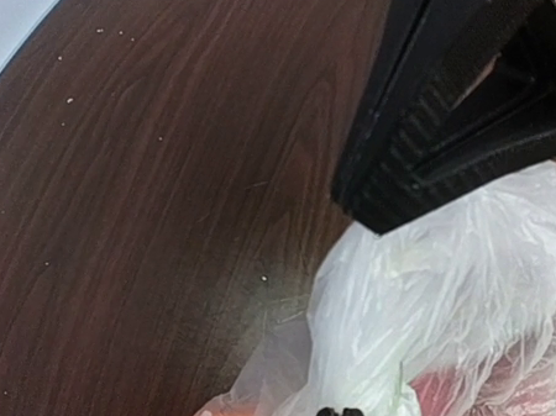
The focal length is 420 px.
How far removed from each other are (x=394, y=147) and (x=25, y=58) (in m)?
0.552

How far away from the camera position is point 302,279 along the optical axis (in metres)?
0.292

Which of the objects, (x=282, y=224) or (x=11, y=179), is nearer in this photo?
(x=282, y=224)

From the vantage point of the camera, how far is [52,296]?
0.308m

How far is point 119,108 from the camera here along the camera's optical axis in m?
0.388

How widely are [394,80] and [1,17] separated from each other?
60.3 centimetres

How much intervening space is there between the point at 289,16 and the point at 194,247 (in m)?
0.273

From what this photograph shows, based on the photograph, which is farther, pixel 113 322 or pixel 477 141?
pixel 113 322

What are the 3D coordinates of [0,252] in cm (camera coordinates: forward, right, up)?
(33.2, -26.2, -4.0)

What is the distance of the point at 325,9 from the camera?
0.425 m

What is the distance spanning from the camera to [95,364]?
0.280 meters

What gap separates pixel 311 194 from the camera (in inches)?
12.71

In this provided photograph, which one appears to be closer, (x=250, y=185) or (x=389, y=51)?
(x=389, y=51)

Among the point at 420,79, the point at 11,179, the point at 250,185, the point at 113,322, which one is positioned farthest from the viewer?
the point at 11,179

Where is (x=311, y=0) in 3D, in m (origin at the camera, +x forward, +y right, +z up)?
(0.434, 0.033, 0.237)

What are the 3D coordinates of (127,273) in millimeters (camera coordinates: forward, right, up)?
(310, -118, -50)

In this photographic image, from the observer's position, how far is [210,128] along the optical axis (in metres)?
0.362

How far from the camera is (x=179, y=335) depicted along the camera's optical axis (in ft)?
0.936

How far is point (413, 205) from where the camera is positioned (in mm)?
86

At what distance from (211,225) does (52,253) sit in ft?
0.484

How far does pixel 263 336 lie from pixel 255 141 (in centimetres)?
16.2

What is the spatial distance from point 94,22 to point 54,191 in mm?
247

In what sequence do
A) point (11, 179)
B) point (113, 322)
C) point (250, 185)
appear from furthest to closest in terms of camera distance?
point (11, 179) → point (250, 185) → point (113, 322)
